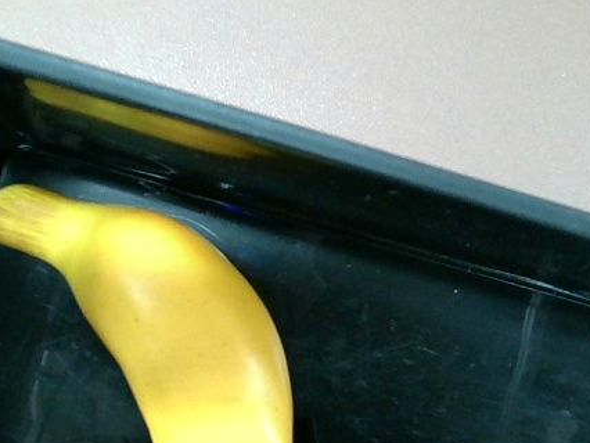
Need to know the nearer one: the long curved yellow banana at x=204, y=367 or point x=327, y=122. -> That would be the long curved yellow banana at x=204, y=367.
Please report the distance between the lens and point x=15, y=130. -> The camera is 14.4 cm from point x=15, y=130.
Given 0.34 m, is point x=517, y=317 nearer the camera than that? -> Yes
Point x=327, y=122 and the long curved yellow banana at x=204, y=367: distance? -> Roughly 9.2 cm.
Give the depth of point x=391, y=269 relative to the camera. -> I'd say 18.4 cm.
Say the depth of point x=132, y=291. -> 13.3 cm, roughly.
